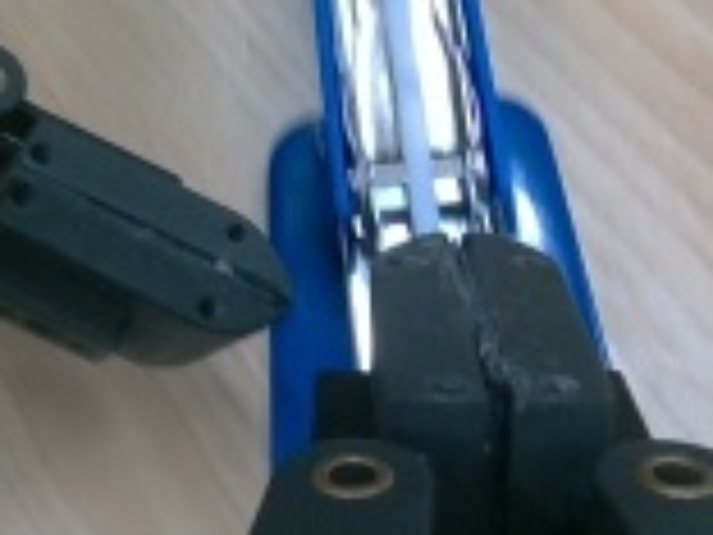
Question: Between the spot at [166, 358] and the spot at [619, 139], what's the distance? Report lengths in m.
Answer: ~0.092 m

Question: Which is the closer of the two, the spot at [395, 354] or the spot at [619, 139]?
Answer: The closer one is the spot at [395, 354].

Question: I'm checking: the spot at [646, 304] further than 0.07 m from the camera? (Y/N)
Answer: Y

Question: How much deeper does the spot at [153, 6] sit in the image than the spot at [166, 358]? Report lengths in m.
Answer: Close to 0.060 m.

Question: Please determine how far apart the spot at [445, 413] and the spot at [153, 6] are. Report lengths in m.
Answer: I get 0.142 m.

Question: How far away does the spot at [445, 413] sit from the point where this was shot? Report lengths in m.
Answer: 0.077 m or so.

